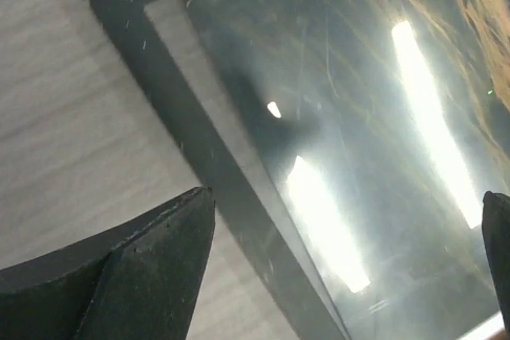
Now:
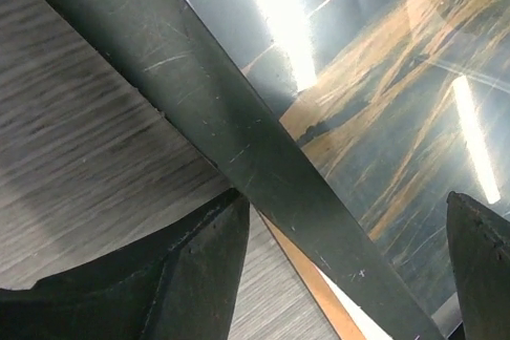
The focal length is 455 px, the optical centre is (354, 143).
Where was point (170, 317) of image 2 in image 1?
on the gripper
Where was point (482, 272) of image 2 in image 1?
on the gripper
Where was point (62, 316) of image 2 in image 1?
on the gripper
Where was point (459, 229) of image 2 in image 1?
on the gripper
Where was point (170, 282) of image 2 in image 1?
on the gripper
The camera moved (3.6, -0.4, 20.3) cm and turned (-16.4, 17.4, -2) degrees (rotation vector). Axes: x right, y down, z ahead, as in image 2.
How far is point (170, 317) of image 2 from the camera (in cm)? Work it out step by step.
Match in image 1: it moves with the camera, so can't triangulate
Depth by eye ≈ 8.4 cm
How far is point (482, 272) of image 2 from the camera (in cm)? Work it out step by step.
Match in image 1: it moves with the camera, so can't triangulate
Depth by eye ≈ 10.7 cm
